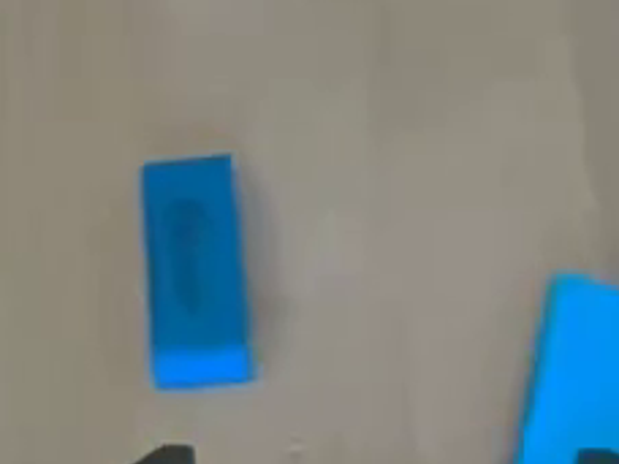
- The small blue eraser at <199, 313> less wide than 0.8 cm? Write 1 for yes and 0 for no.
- 0
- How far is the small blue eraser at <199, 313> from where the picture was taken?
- 184 mm
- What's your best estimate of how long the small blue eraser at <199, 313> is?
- 50 mm
